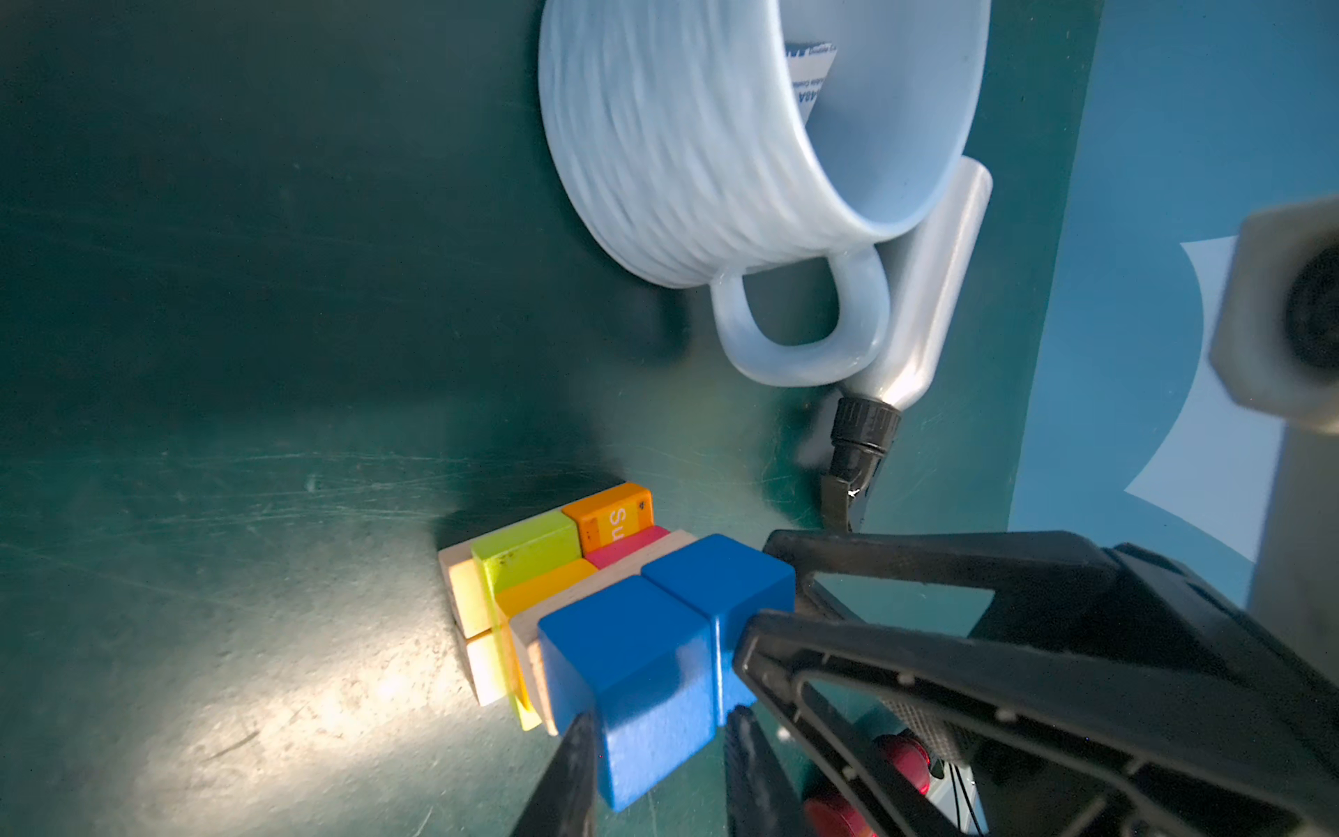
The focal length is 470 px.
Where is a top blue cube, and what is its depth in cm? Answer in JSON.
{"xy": [732, 582], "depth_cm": 12.7}
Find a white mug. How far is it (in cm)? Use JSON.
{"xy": [708, 193], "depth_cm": 11.3}
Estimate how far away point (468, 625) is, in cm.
14.8
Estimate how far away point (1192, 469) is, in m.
0.41
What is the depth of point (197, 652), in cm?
12.1
